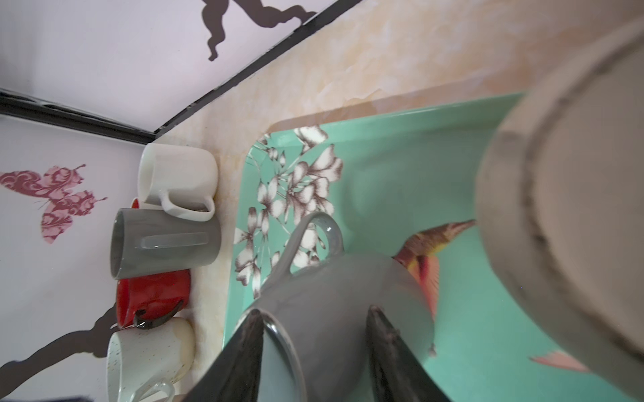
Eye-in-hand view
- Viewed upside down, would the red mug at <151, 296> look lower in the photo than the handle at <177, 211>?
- no
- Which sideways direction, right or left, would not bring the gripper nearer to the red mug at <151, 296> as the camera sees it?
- right
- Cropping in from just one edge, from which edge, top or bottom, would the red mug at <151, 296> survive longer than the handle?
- top
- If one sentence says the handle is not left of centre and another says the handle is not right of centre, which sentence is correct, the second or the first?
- the second
